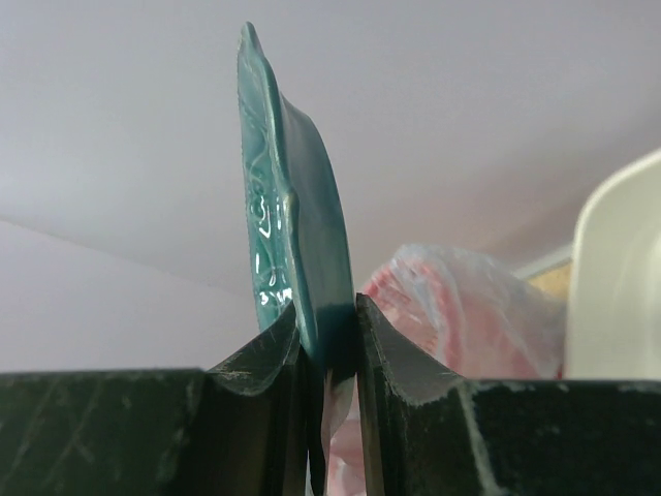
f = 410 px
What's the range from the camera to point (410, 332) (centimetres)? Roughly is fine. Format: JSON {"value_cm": 51}
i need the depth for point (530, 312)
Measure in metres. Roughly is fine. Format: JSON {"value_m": 0.40}
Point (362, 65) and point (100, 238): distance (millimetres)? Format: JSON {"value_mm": 626}
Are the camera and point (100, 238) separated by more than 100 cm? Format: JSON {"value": false}
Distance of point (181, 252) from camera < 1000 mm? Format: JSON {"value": true}
